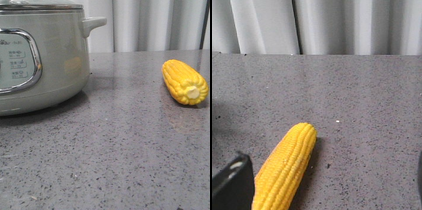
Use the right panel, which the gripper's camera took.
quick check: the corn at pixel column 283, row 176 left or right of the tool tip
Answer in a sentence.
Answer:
Relative to the end effector, the corn at pixel column 283, row 176 falls on the left.
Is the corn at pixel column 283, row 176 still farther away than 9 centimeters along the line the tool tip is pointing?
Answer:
Yes.
